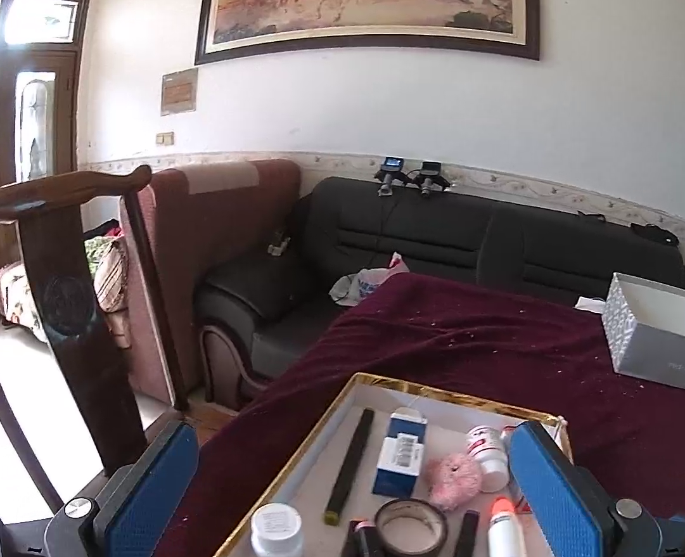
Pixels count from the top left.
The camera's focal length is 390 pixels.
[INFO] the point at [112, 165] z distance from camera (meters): 2.41
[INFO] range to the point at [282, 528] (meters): 0.19
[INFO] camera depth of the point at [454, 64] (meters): 1.54
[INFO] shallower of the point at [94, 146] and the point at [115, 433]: point at [115, 433]
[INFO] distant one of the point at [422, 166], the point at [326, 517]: point at [422, 166]
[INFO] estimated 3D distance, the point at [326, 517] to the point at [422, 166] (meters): 1.62
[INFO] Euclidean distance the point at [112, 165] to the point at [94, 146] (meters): 0.31
